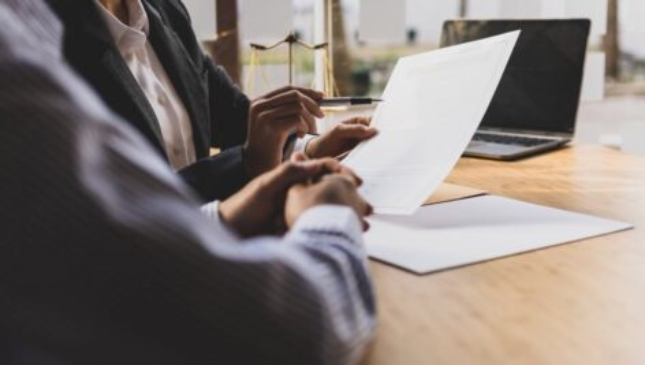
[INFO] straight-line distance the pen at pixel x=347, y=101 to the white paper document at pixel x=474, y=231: 0.38 m.
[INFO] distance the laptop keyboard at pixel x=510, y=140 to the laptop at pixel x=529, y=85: 0.10 m.
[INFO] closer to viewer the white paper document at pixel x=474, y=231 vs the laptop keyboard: The white paper document.
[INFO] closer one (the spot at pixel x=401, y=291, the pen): The spot at pixel x=401, y=291.
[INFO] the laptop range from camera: 1.99 m.
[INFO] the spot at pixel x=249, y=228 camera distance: 1.26 m.
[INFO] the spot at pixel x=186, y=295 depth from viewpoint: 0.97 m.
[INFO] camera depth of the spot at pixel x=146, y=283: 0.96 m.
